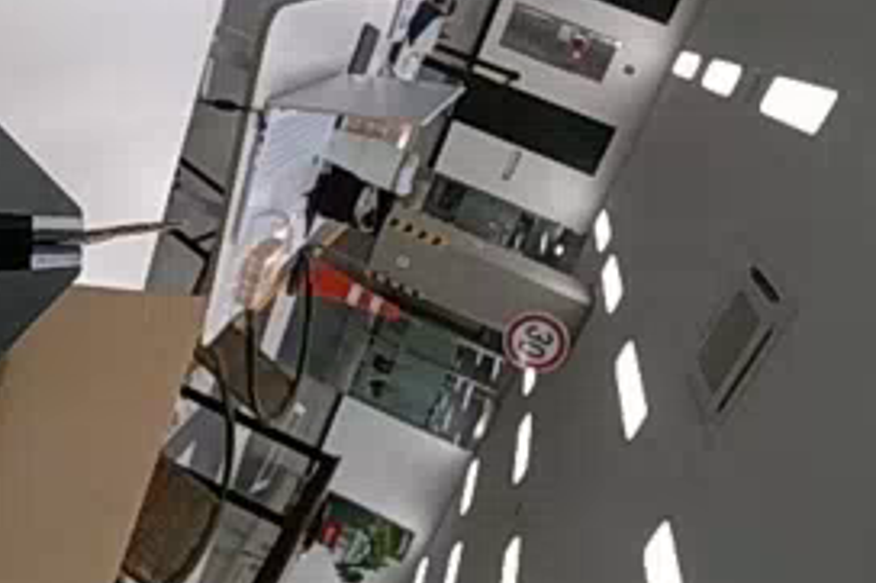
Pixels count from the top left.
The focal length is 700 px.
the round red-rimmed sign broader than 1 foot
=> Yes.
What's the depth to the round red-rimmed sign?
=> Around 17.2 feet.
